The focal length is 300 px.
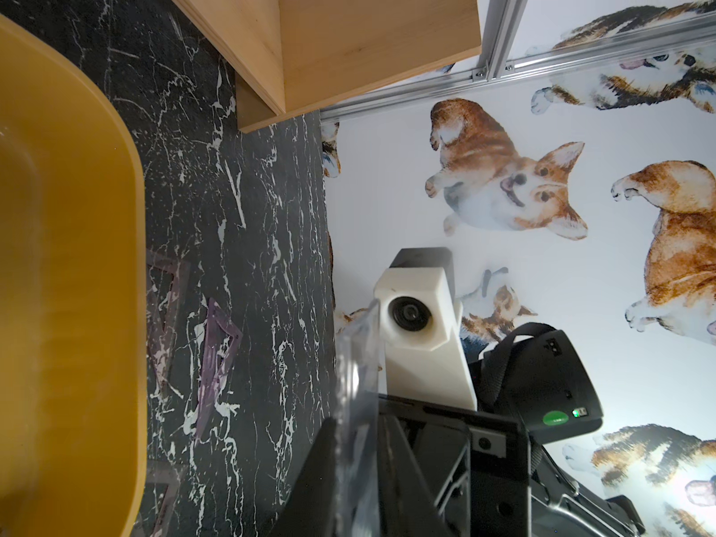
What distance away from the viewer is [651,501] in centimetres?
56.1

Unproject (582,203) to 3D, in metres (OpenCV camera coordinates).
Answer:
(0.474, -0.129, 0.624)

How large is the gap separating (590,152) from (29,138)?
831 mm

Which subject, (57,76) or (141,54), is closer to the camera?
(57,76)

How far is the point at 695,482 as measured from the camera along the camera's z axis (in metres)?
0.545

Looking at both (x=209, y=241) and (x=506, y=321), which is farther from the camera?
(x=506, y=321)

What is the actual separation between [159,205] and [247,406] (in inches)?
9.21

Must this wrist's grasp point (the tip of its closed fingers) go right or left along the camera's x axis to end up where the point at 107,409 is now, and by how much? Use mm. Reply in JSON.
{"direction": "left", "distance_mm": 140}

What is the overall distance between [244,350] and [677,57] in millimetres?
953

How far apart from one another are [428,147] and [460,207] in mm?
160

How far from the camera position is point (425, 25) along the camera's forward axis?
30.0 cm

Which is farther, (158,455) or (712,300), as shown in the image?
(712,300)

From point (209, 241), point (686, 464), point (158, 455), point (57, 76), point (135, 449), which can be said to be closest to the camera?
point (57, 76)

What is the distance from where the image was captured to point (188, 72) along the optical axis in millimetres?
312

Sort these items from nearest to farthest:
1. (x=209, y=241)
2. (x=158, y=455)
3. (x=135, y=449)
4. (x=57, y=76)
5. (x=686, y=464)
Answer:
(x=57, y=76), (x=135, y=449), (x=158, y=455), (x=209, y=241), (x=686, y=464)

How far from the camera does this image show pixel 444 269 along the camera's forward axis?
15.3 centimetres

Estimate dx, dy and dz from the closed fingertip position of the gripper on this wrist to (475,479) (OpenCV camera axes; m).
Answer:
(0.064, 0.061, 0.071)

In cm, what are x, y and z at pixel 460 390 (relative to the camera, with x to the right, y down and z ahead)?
(5.9, 6.5, 17.3)

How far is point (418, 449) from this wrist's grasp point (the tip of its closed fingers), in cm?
7.5

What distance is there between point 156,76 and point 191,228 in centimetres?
13.1

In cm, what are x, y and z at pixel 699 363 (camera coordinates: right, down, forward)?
(63.6, 16.5, 55.2)

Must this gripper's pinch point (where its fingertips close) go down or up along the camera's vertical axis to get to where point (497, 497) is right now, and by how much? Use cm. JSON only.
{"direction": "down", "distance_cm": 6.7}

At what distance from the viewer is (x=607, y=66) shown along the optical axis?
0.621 m

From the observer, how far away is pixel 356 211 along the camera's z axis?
0.750 meters

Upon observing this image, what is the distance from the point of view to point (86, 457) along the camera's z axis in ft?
0.553

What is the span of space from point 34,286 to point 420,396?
0.767 feet

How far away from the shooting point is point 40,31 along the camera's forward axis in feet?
0.623
